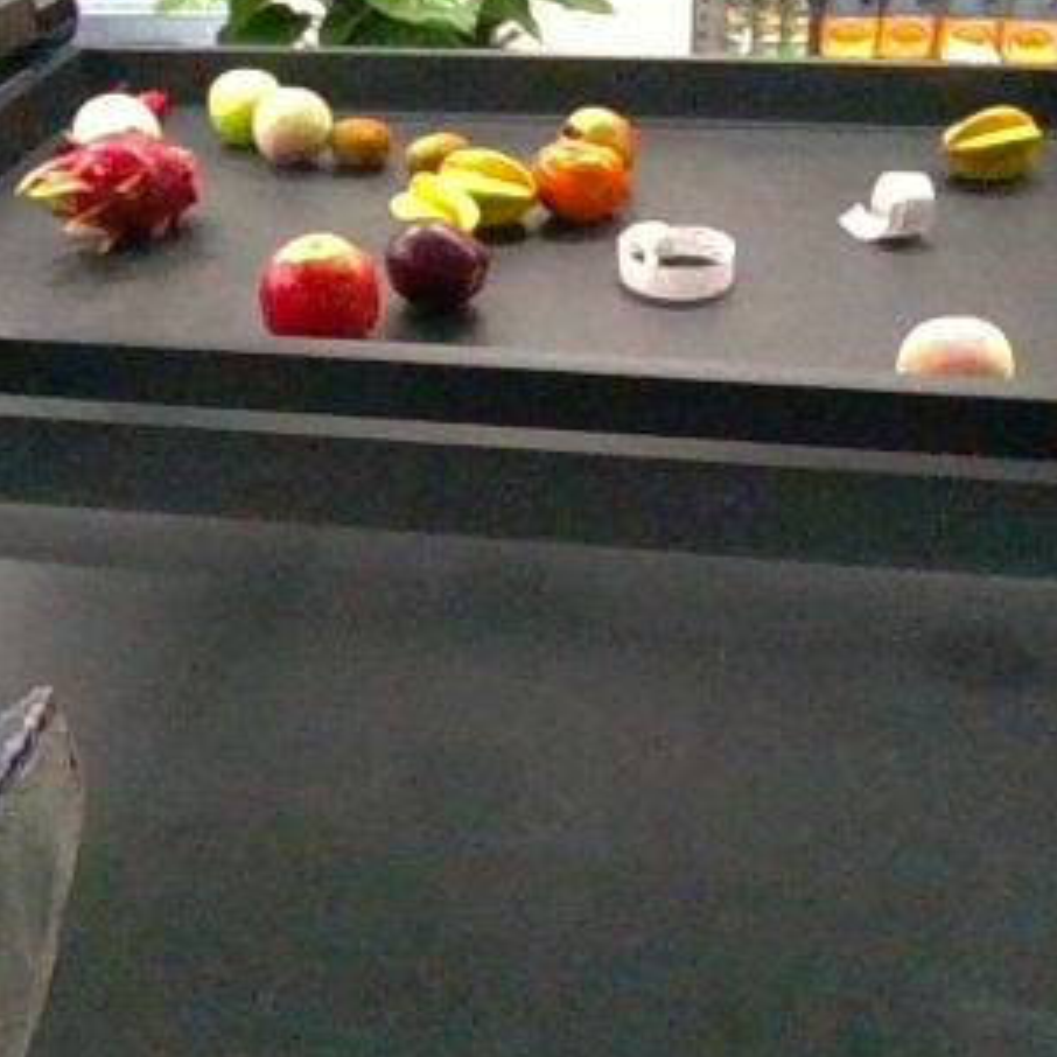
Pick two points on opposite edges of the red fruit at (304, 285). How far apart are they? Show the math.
True span ≈ 9.0 cm
Edges: (260, 285), (376, 285)
Span in the image = 376 - 260 = 116 px
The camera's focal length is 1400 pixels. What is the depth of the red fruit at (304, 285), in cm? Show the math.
Depth = focal length · true span / span in the image = 1400 · 9.0 / 116 = 108.6 cm
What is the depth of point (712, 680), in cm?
75.3
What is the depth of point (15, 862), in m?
0.087
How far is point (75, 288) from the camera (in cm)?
118.8
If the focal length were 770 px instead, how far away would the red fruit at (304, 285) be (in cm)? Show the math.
Depth = focal length · true span / span in the image = 770 · 9.0 / 116 = 59.7 cm
